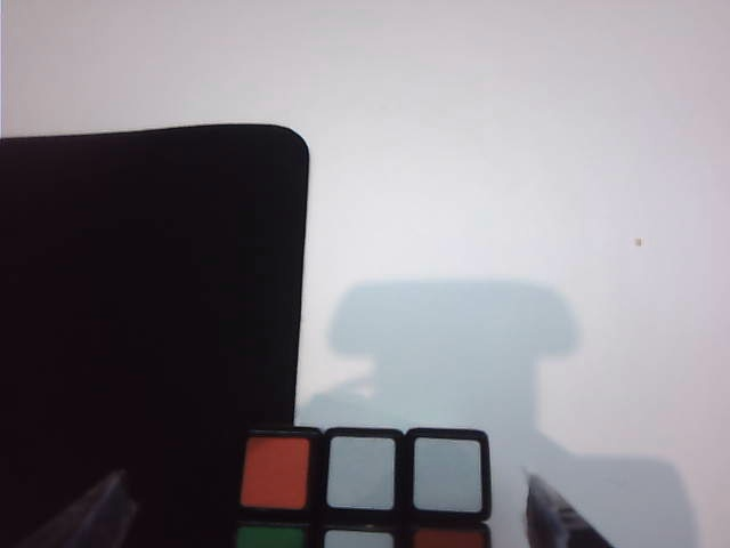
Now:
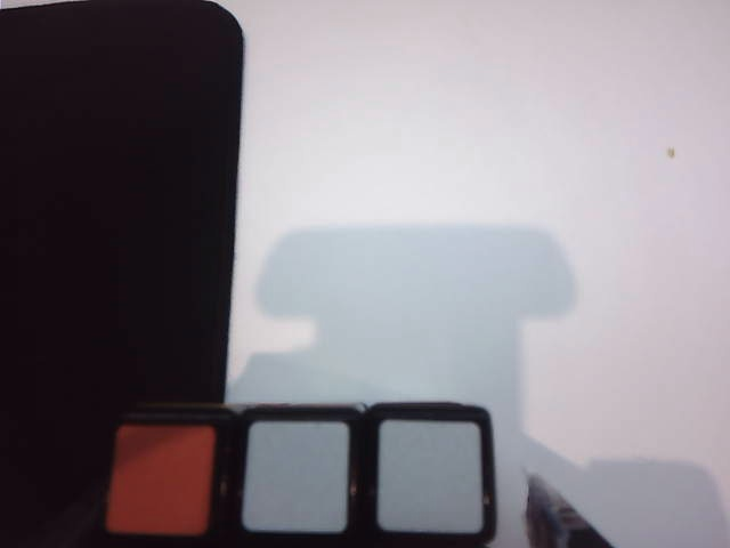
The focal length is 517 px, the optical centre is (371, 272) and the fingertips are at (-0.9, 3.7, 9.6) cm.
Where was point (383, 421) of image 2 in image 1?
[417, 439]
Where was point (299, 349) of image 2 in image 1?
[361, 381]
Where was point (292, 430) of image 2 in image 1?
[358, 443]
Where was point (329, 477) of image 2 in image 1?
[382, 474]
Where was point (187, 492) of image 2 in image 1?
[291, 481]
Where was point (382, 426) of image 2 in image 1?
[416, 442]
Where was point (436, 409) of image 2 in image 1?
[451, 432]
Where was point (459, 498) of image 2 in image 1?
[466, 489]
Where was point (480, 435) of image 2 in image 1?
[480, 449]
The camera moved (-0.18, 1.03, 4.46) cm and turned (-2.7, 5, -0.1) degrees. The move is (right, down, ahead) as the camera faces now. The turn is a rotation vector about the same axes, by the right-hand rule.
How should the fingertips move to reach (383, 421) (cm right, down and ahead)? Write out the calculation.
Same point in image 1: (417, 439)
Lens distortion: small
Without the rotation = (417, 439) rotated by (2.7, -5, 0.1) degrees = (371, 412)
Shift in x = 371 - 383 = -12 px
Pixels from centre = 371 - 371 = 0 px
Depth = (focal length · move right - pixels from centre · move ahead) / shift = (517 · (-0.18) - 0 · 4.46) / (-12) = (-93.06 - 0) / (-12) = -93.06 / (-12) = 7.8 cm
Right of the camera = (x - centre x) · depth / focal length = (383 - 371) · 7.8 / 517 = 0.2 cm
Down from the camera = (y - centre y) · depth / focal length = (421 - 272) · 7.8 / 517 = 2.2 cm
From the fingertips = (right, down, depth) - fingertips = (0.2, 2.2, 7.8) - (-0.9, 3.7, 9.6) = (1.1, -1.5, -1.8) cm
Is that point where the fingertips would close? no
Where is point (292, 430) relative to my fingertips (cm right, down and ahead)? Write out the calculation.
Same point in image 1: (358, 443)
Lens distortion: small
Without the rotation = (358, 443) rotated by (2.7, -5, 0.1) degrees = (313, 417)
Shift in x = 313 - 292 = 21 px
Pixels from centre = 313 - 371 = -58 px
Depth = (focal length · move right - pixels from centre · move ahead) / shift = (517 · (-0.18) - (-58) · 4.46) / 21 = (-93.06 - (-258.68)) / 21 = 165.62 / 21 = 7.9 cm
Right of the camera = (x - centre x) · depth / focal length = (292 - 371) · 7.9 / 517 = -1.2 cm
Down from the camera = (y - centre y) · depth / focal length = (430 - 272) · 7.9 / 517 = 2.4 cm
From the fingertips = (right, down, depth) - fingertips = (-1.2, 2.4, 7.9) - (-0.9, 3.7, 9.6) = (-0.3, -1.3, -1.7) cm
Is that point where the fingertips would close? no
